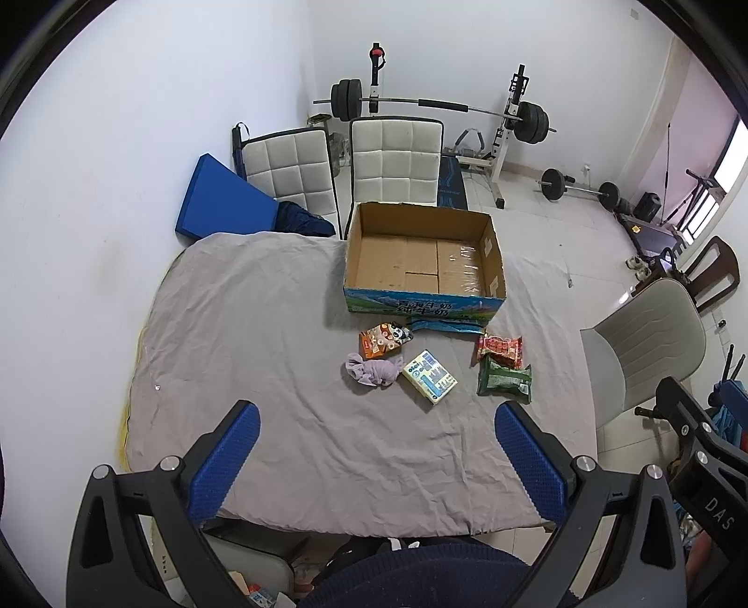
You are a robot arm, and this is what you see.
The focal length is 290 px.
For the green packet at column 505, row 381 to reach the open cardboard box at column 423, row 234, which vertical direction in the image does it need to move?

Up.

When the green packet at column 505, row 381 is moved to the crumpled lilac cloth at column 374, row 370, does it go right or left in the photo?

Left.

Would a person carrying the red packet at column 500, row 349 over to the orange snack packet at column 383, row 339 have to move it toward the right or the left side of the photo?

Left.

